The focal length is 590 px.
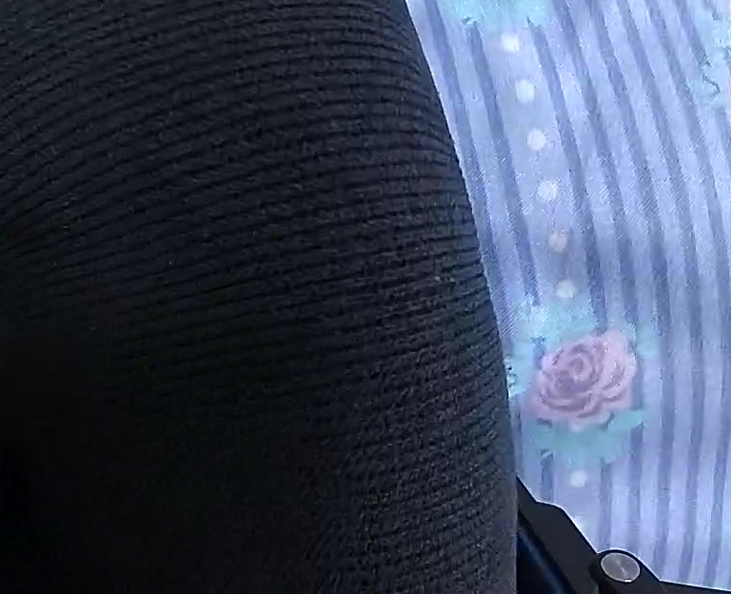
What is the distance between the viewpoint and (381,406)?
6.5cm

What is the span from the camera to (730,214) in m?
0.10

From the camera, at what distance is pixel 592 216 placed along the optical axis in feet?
0.35

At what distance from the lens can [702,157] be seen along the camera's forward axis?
99mm

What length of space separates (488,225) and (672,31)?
0.06 meters

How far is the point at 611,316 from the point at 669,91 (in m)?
0.04

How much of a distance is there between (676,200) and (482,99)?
0.04 m

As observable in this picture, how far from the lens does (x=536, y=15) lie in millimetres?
104

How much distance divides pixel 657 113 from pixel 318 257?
3.16 inches

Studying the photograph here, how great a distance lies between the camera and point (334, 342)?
6.3cm

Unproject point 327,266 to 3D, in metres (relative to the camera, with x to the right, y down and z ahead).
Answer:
(-0.004, -0.003, 0.062)

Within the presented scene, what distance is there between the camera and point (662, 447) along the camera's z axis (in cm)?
10.6

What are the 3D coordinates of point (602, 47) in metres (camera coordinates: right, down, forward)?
(0.049, -0.047, 0.102)

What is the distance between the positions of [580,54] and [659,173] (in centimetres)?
2.7

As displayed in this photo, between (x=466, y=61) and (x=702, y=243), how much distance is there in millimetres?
58

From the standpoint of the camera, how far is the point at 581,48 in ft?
0.34

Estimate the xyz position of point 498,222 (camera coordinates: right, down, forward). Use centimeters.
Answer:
(2.6, -1.4, 11.1)

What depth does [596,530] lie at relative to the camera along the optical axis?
111 mm
